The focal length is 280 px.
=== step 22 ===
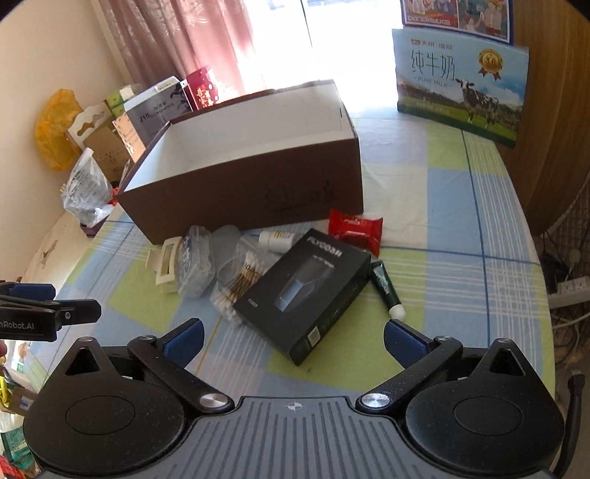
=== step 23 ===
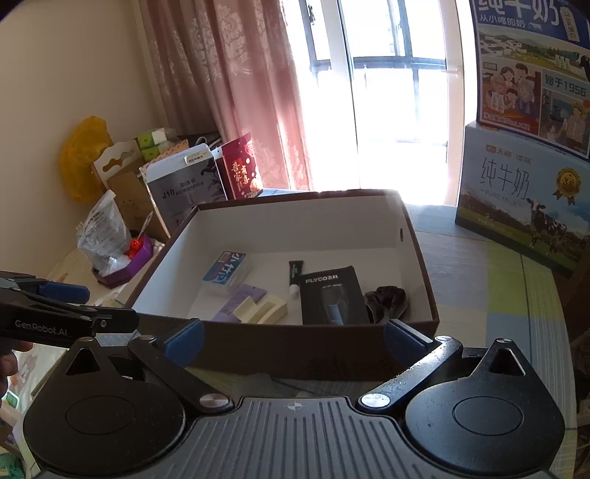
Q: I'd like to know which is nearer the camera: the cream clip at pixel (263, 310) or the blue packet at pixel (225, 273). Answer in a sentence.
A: It looks like the cream clip is nearer.
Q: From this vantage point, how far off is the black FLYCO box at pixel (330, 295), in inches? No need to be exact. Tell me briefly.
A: About 14 in.
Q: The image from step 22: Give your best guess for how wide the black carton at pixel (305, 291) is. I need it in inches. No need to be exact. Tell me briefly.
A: Around 3 in, I'd say.
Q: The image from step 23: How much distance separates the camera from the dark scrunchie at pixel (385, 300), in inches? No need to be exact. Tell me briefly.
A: Around 13 in.
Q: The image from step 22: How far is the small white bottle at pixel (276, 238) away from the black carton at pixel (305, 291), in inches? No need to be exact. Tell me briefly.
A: roughly 4 in
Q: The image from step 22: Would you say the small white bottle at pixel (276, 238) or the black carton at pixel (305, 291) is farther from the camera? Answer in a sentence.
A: The farther one is the small white bottle.
